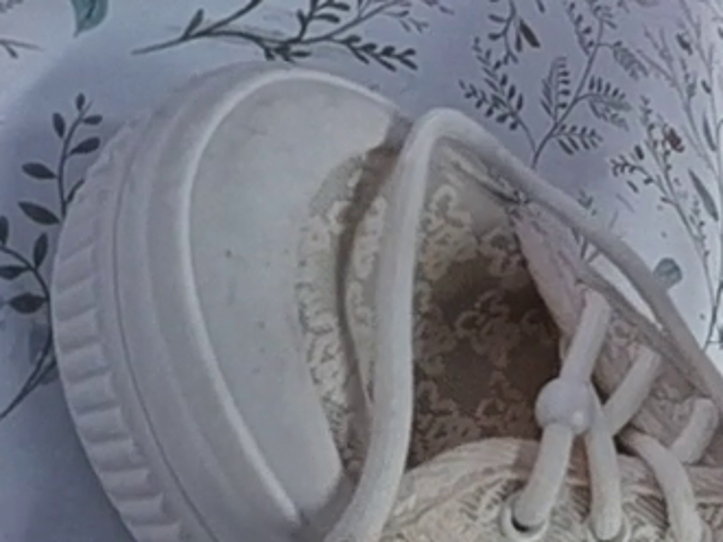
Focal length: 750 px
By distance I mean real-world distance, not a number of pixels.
[request] The spot at pixel (442,490) to the spot at pixel (202,272), how far?
[reply] About 46 millimetres, straight-line.
[request] Taking depth into account, what's the distance between the spot at pixel (202,495) and the spot at pixel (597,151)?
[reply] I'd say 196 millimetres.
[request] Can you tell if the spot at pixel (647,57) is more than 490 millimetres away from the camera? Answer yes or no.
[reply] no
